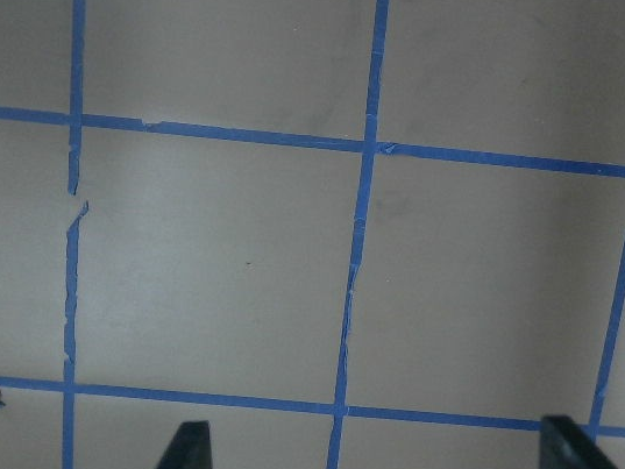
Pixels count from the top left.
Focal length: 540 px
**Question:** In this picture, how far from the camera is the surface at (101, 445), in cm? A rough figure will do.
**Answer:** That's 51 cm.

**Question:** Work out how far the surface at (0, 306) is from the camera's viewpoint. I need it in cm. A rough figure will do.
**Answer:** Maybe 48 cm.

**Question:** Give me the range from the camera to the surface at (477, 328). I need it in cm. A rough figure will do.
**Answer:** 48 cm, roughly.

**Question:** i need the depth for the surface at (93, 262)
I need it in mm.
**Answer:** Its depth is about 476 mm.

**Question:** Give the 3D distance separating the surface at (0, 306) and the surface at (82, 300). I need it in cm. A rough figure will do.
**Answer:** About 7 cm apart.

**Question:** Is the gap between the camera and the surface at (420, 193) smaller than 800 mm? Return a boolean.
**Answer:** true

